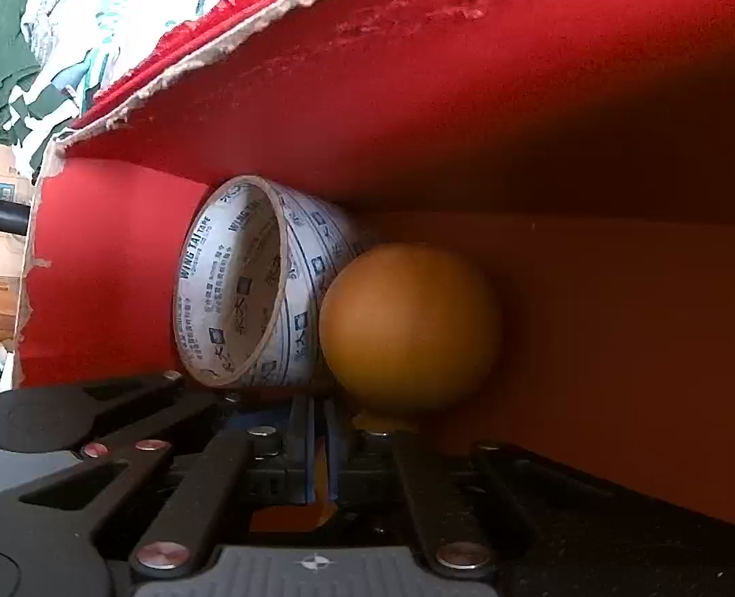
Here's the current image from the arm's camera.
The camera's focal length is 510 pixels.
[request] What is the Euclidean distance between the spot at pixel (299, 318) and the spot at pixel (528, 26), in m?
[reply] Close to 0.138 m.
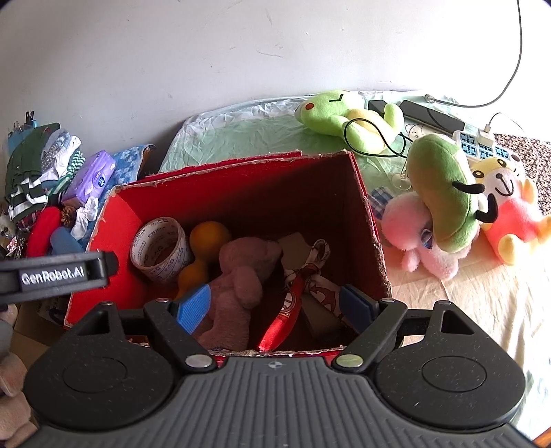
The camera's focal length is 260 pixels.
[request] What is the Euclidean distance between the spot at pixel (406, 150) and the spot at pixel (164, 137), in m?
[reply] Close to 0.665 m.
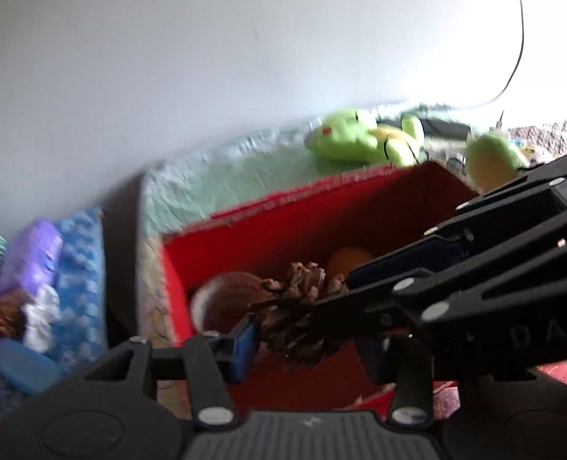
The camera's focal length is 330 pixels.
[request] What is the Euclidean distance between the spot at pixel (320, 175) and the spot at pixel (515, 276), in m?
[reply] Close to 0.512 m.
